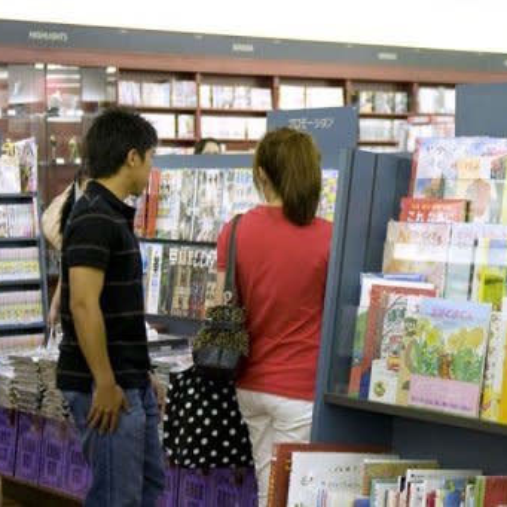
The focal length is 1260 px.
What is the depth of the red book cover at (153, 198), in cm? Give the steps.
Opposite edges: (155, 168), (148, 237)
True size ≈ 29.8 cm
Size in pixels = √((155 − 148)² + (237 − 168)²) = 69 px
Distance from the camera = focal length × true size / size in pixels = 1260 × 29.8 / 69 = 544.2 cm
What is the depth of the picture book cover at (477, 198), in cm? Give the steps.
Opposite edges: (443, 196), (501, 196)
True size ≈ 13.6 cm
Size in pixels = 501 − 443 = 58 px
Distance from the camera = focal length × true size / size in pixels = 1260 × 13.6 / 58 = 295.4 cm
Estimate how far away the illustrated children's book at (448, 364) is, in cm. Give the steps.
Opposite edges: (449, 299), (449, 413)
True size ≈ 24.5 cm
Size in pixels = 413 − 299 = 114 px
Distance from the camera = focal length × true size / size in pixels = 1260 × 24.5 / 114 = 270.8 cm
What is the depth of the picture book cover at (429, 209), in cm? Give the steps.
Opposite edges: (399, 209), (468, 211)
True size ≈ 16.4 cm
Size in pixels = √((468 − 399)² + (211 − 209)²) = 69 px
Distance from the camera = focal length × true size / size in pixels = 1260 × 16.4 / 69 = 299.5 cm
